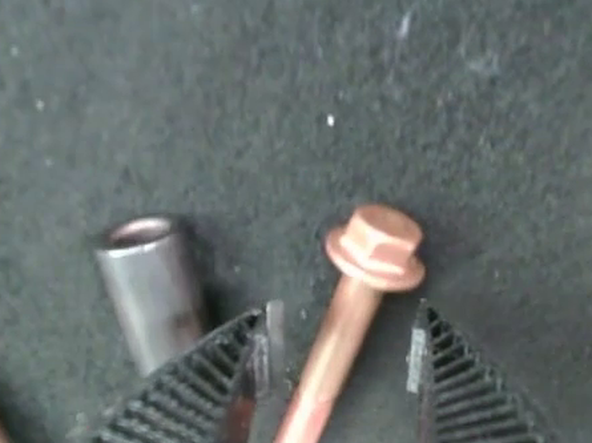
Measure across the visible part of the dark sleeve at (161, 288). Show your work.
Physical size ≈ 2.0 cm
Edges: (114, 306), (207, 272)
Size in pixels = √((207 − 114)² + (306 − 272)²) = 99 px
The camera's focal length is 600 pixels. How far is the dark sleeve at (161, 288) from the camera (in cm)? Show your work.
Distance = focal length × physical size / size in pixels = 600 × 2.0 / 99 = 12.1 cm
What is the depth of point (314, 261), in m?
0.13
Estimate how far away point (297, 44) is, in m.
0.11
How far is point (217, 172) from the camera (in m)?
0.12
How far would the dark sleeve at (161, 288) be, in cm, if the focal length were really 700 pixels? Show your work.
Distance = focal length × physical size / size in pixels = 700 × 2.0 / 99 = 14.1 cm
